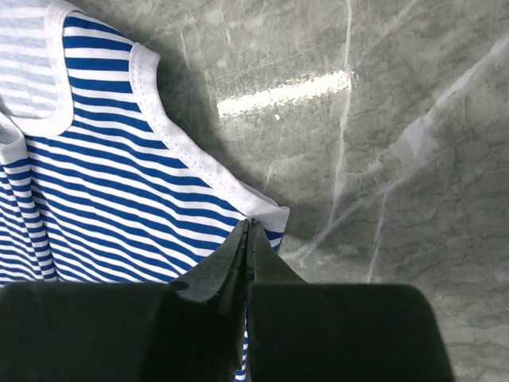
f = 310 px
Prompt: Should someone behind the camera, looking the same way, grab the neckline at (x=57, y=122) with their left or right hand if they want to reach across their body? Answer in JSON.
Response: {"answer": "right"}

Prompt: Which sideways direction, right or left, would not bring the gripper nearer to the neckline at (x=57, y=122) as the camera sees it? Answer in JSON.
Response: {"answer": "right"}

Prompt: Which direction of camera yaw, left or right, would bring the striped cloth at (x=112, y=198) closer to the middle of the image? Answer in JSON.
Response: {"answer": "left"}

